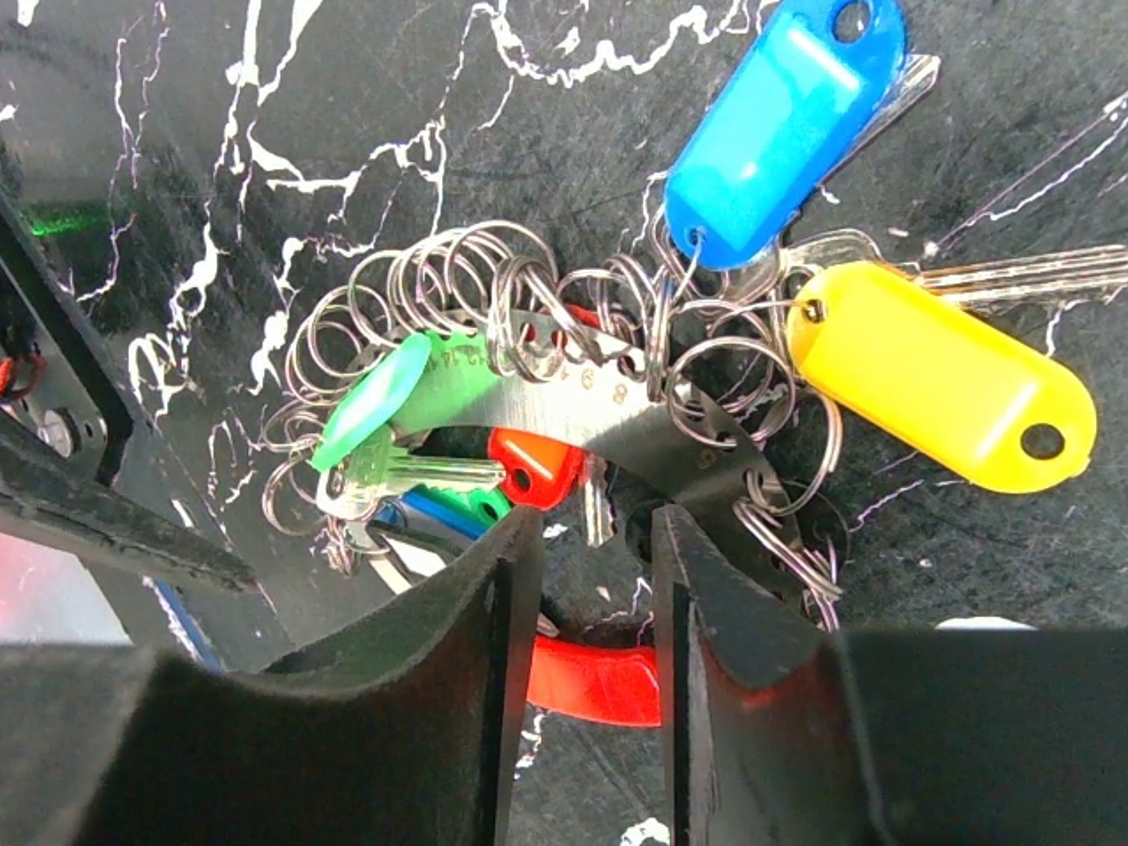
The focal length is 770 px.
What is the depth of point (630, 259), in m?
0.144
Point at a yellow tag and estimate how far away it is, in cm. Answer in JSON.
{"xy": [894, 353], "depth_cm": 11.6}
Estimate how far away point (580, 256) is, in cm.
15.1
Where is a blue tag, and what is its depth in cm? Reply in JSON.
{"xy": [801, 97], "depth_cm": 11.4}
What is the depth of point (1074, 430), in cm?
10.8
